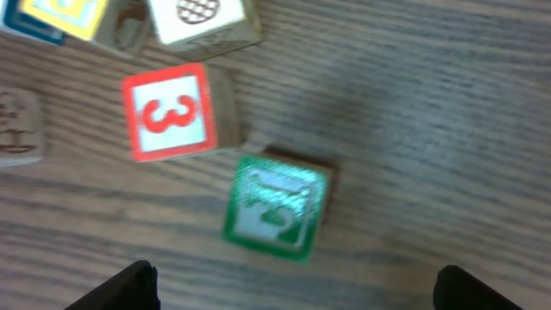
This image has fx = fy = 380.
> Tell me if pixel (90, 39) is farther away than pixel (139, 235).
no
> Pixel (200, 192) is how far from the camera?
approximately 15.8 centimeters
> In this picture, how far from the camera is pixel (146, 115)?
approximately 12.9 centimeters
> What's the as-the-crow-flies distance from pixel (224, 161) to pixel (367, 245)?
approximately 6.7 centimeters
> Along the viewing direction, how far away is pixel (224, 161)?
approximately 15.6 centimeters
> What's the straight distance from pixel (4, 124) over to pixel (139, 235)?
approximately 6.7 centimeters
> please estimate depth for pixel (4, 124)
approximately 15.3 centimeters
